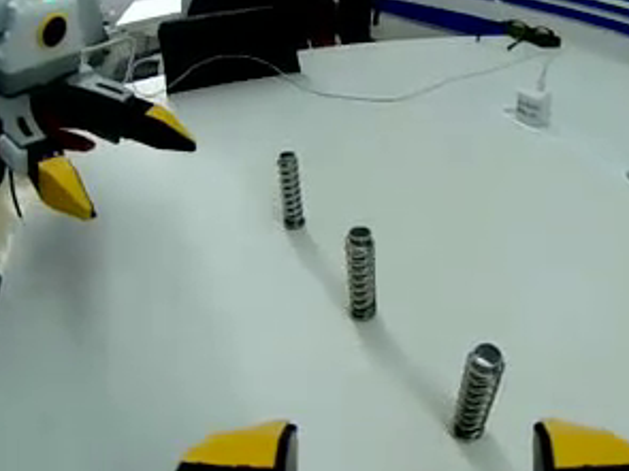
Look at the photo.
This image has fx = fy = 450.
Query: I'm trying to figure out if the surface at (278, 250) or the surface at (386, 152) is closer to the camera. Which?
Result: the surface at (278, 250)
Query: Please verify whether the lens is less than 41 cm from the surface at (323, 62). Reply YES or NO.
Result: NO
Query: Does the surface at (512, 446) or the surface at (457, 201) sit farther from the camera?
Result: the surface at (457, 201)
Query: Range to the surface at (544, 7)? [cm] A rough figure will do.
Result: ~213 cm
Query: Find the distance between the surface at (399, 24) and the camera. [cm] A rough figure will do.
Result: ~361 cm
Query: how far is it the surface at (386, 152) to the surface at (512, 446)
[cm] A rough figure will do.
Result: ~32 cm
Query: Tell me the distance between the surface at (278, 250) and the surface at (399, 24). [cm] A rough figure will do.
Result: ~385 cm
